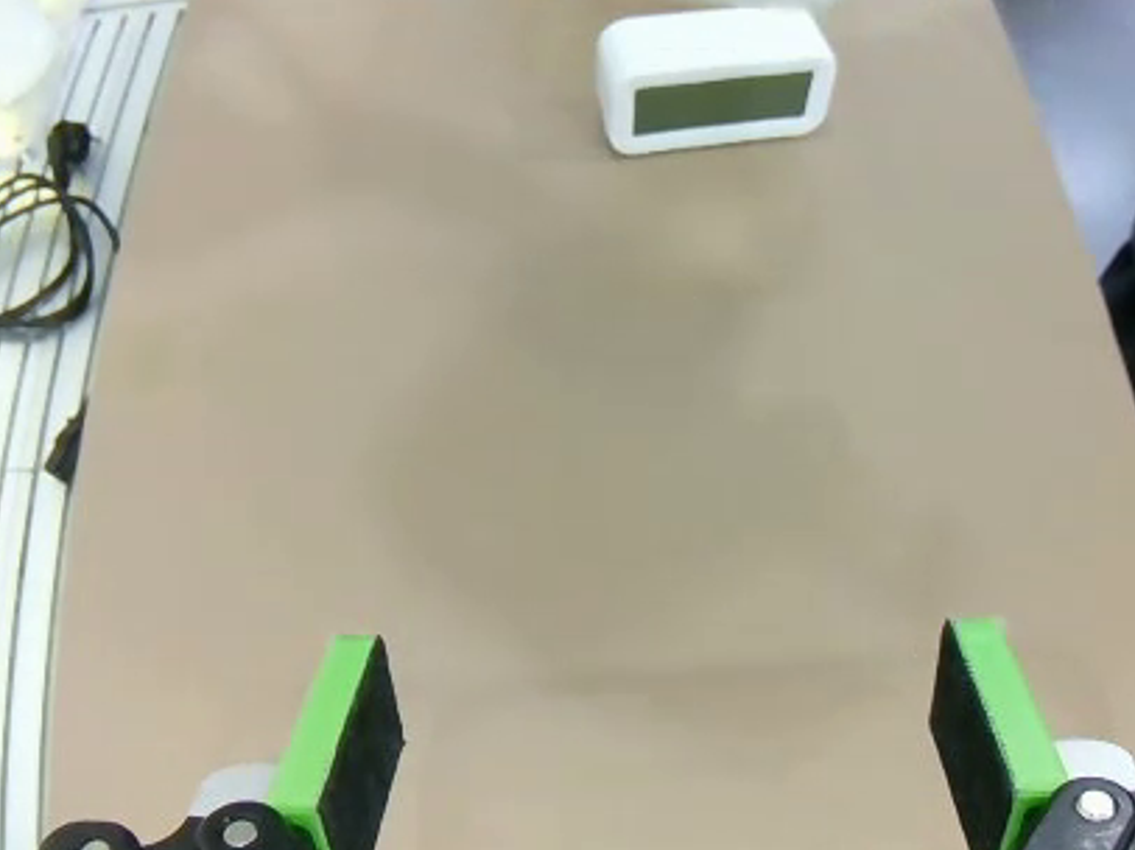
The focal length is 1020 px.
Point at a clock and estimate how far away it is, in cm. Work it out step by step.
Location: (719, 76)
Opposite edges: (598, 90), (835, 63)
Apparent size = √((835 − 598)² + (90 − 63)²) = 239 px
True size ≈ 14.0 cm
Depth = focal length × true size ÷ apparent size = 1020 × 14.0 ÷ 239 = 59.7 cm
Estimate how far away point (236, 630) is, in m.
0.46
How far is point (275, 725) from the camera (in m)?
0.44
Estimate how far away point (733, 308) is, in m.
0.56
